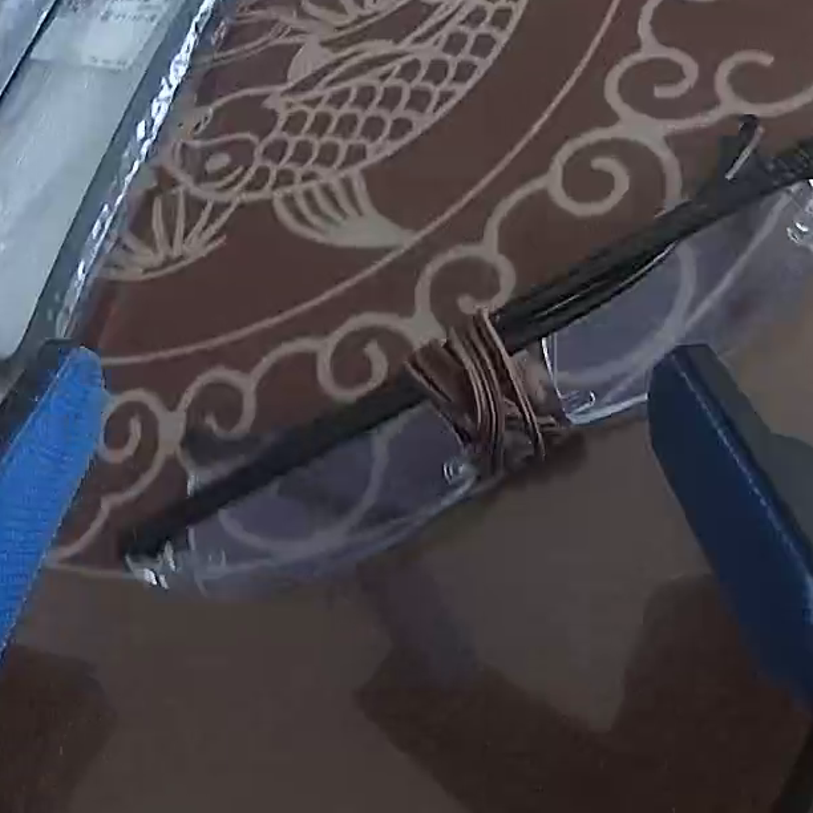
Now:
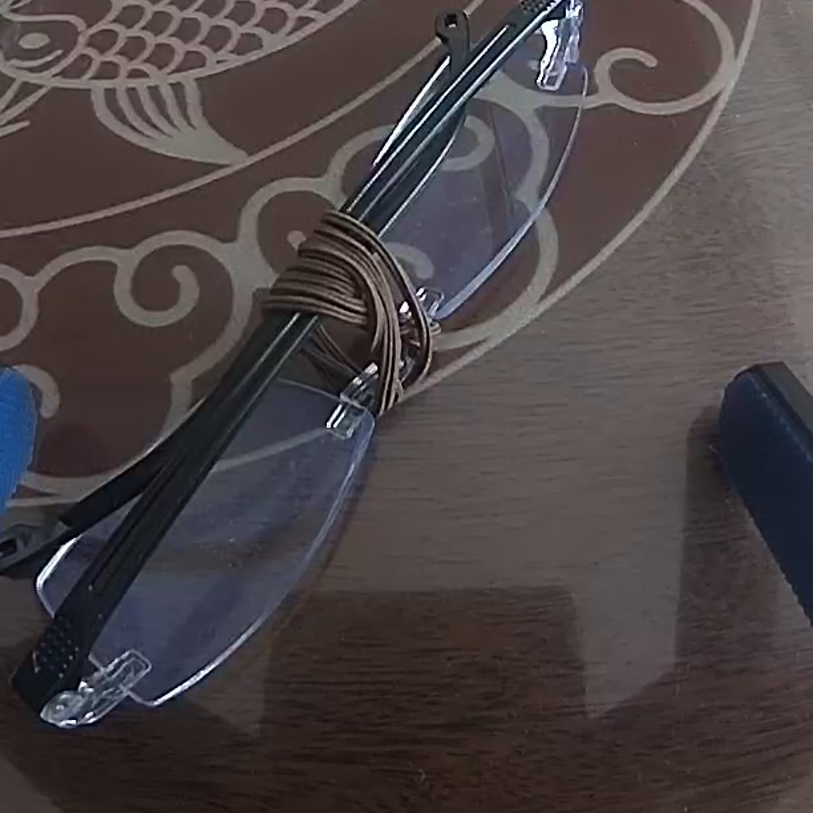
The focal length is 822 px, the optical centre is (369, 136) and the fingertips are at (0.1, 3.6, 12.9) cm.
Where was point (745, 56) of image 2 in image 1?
out of view
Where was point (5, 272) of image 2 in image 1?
[226, 374]
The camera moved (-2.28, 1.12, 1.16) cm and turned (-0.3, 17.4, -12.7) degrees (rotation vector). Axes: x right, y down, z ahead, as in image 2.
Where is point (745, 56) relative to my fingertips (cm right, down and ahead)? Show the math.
In image 1: out of view, so can't triangulate
Estimated depth ≈ 15.6 cm
Right of the camera ≈ 7.8 cm
Down from the camera ≈ -1.6 cm
Offset = (right, down, depth) - fingertips = (7.8, -1.6, 15.6) - (0.1, 3.6, 12.9) = (7.7, -5.2, 2.7) cm
Between the fingers? no
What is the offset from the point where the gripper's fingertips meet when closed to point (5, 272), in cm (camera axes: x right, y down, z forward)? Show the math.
In image 1: (226, 374)
Lens distortion: too large to triangulate
Estimated depth ≈ 13.7 cm
Right of the camera ≈ -6.6 cm
Down from the camera ≈ 2.5 cm
Offset = (right, down, depth) - fingertips = (-6.6, 2.5, 13.7) - (0.1, 3.6, 12.9) = (-6.7, -1.1, 0.8) cm
Between the fingers? no
